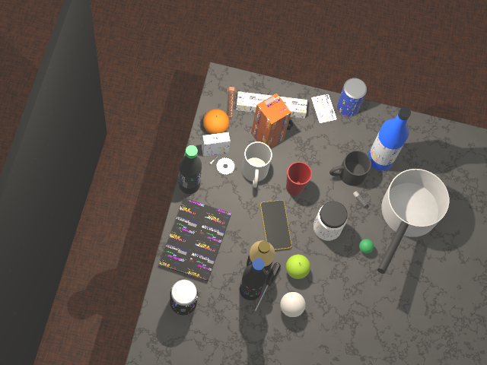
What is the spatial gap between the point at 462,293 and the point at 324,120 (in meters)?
0.627

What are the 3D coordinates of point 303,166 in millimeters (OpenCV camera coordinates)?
(164, -43, 2607)

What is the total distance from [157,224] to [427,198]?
107.5 centimetres

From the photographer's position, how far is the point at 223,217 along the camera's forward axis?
8.577 ft

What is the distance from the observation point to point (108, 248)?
3.328 meters

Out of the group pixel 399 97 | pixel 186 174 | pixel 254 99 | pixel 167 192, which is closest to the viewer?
pixel 186 174

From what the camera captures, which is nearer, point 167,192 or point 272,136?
point 272,136

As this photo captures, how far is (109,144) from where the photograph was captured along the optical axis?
3477 millimetres

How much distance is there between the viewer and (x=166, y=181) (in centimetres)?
344.0

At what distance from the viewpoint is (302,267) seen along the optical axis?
2.531 m

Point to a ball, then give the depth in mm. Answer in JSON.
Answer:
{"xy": [292, 304], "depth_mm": 2485}

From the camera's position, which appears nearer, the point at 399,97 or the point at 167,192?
the point at 167,192

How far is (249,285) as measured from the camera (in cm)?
242.3

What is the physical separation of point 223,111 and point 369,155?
0.435 m

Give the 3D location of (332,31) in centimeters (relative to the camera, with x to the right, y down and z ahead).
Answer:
(35.1, -59.4, 373.3)

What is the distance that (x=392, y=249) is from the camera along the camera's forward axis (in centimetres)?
251.3

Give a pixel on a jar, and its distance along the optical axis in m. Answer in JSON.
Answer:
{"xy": [183, 297], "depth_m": 2.426}

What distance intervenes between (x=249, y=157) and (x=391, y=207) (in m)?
0.425

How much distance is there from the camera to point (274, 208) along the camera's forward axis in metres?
2.643
